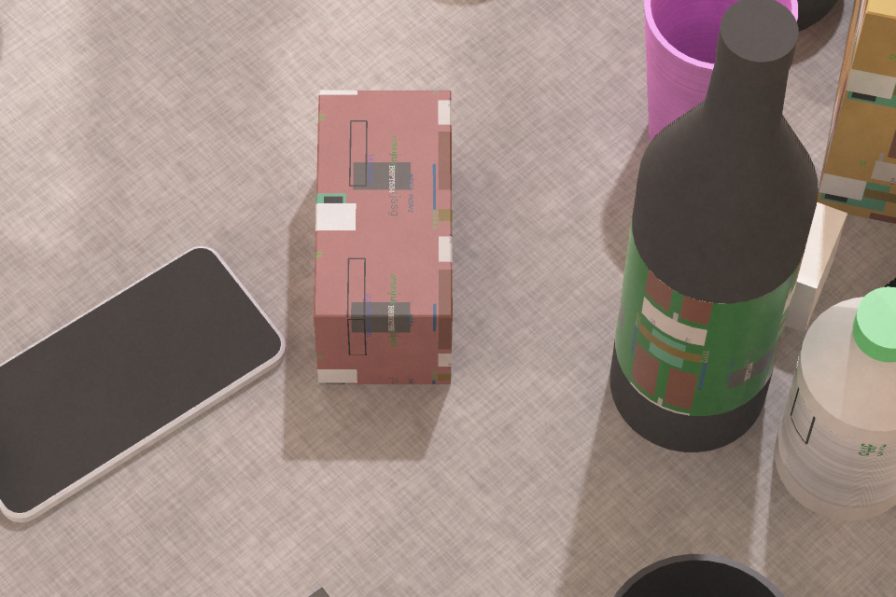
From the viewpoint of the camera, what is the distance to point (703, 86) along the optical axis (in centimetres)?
123.6

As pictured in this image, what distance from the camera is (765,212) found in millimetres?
1074

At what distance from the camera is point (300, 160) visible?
1.326 m

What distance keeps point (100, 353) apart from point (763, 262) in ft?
1.138

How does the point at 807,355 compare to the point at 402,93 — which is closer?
the point at 807,355

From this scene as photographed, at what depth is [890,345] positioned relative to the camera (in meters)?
1.120

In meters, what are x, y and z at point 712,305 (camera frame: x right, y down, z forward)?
(0.113, 0.003, 1.120)

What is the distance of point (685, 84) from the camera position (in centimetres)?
124.1

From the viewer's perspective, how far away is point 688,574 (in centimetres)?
115.0

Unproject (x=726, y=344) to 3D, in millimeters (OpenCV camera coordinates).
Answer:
(122, 20, 1153)

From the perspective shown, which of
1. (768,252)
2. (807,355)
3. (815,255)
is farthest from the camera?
(815,255)

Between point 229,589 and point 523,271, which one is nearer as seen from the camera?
point 229,589

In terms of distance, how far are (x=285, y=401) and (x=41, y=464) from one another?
119 millimetres

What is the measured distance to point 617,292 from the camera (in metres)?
1.291

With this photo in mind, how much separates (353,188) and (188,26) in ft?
0.592

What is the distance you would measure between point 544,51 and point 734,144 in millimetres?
324

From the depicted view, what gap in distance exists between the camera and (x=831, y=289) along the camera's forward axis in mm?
1293
